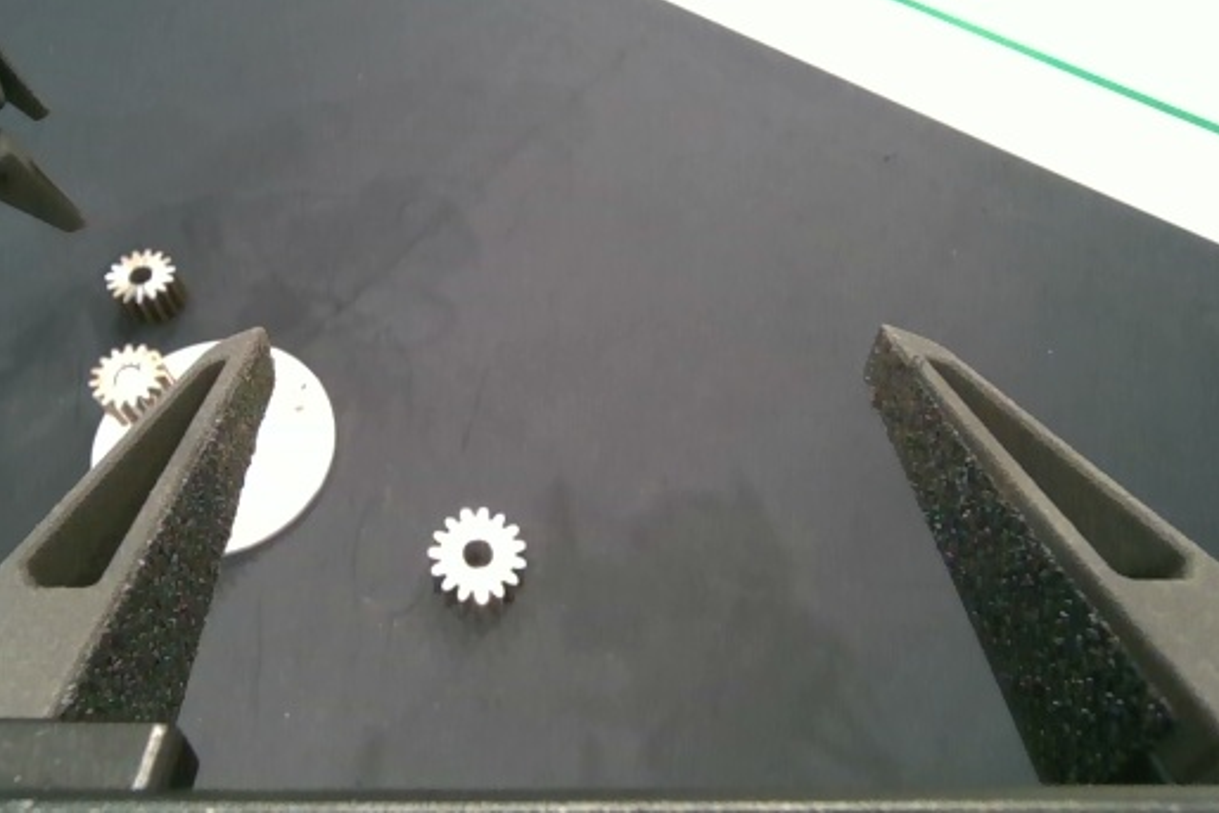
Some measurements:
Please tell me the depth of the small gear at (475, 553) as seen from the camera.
Somewhere near 41.9 centimetres.

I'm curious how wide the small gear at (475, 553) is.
Just about 4.6 centimetres.

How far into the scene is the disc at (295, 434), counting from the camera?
The disc at (295, 434) sits about 45.2 centimetres away.

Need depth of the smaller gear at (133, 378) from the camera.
The smaller gear at (133, 378) sits about 43.8 centimetres away.

